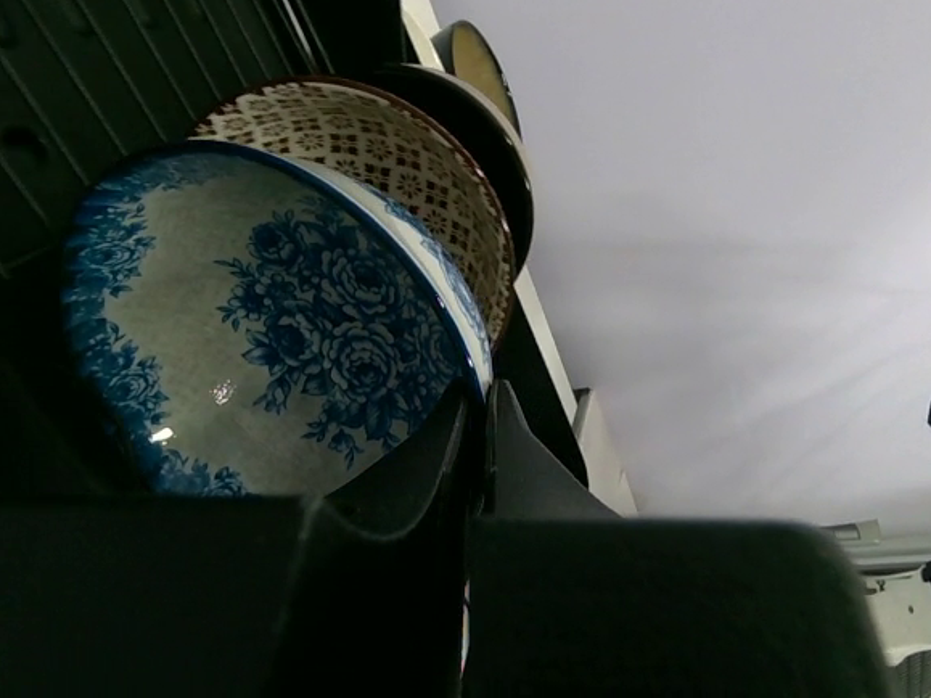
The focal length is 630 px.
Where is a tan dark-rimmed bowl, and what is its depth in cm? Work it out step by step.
Pixel: (343, 126)
Edge pixels: (255, 88), (514, 267)
Size in the image = sqrt((514 - 255)^2 + (267 - 88)^2) = 315 px
Real size: about 9.3 cm
Distance from the camera = focal length * real size / size in the image = 630 * 9.3 / 315 = 18.6 cm
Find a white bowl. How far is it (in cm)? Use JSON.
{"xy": [272, 324], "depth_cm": 17.7}
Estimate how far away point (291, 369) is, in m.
0.181
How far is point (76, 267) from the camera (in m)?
0.158
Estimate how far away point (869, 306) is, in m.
0.673
